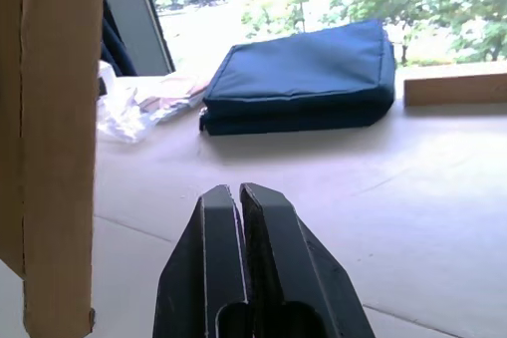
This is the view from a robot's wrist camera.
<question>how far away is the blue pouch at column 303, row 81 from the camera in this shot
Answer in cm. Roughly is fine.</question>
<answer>around 45 cm</answer>
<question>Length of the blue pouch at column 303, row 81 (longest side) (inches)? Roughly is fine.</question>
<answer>around 8 in</answer>
